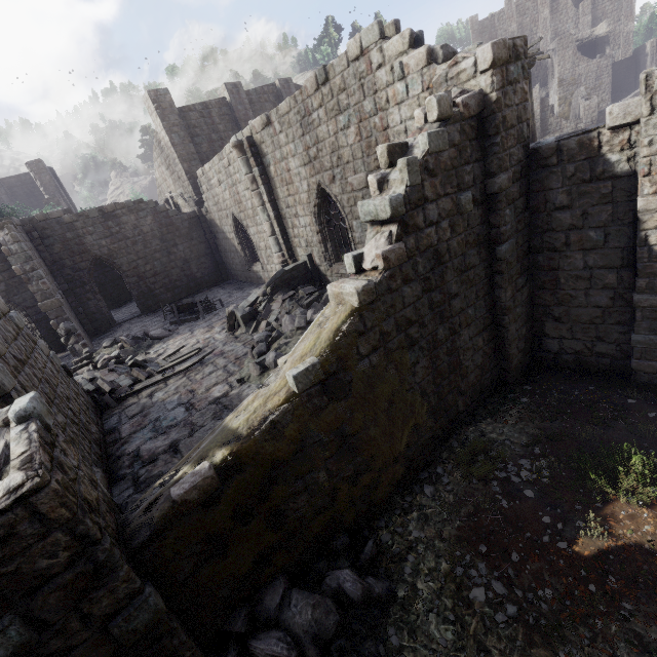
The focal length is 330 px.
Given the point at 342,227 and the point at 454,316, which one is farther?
the point at 342,227

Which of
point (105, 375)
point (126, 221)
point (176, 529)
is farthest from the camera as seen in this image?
point (126, 221)

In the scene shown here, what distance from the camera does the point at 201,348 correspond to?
39.3ft

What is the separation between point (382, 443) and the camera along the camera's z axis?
246 inches

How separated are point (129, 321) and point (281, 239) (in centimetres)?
1215

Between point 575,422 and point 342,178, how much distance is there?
357 inches

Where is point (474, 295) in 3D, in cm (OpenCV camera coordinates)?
(333, -76, 748)

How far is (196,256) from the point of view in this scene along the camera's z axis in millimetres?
22344

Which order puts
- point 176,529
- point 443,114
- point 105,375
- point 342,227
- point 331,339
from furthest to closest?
1. point 342,227
2. point 105,375
3. point 443,114
4. point 331,339
5. point 176,529

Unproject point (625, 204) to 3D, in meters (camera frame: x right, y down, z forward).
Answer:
(5.99, -2.49, 6.62)

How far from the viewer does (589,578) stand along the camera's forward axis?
15.7ft

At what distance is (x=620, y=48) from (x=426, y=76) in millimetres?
68383

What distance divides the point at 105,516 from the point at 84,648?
1201 mm

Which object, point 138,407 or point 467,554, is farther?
point 138,407

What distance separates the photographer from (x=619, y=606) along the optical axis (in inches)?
175

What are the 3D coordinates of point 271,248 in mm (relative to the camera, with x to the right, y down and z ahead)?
(-2870, -4007, 16547)

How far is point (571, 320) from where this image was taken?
827cm

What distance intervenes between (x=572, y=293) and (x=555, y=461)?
402 centimetres

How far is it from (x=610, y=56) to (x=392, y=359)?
62.5 metres

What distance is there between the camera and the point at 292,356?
5469mm

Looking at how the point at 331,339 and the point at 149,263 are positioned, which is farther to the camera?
the point at 149,263

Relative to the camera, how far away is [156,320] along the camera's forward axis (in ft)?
61.6

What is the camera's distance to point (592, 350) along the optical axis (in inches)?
327
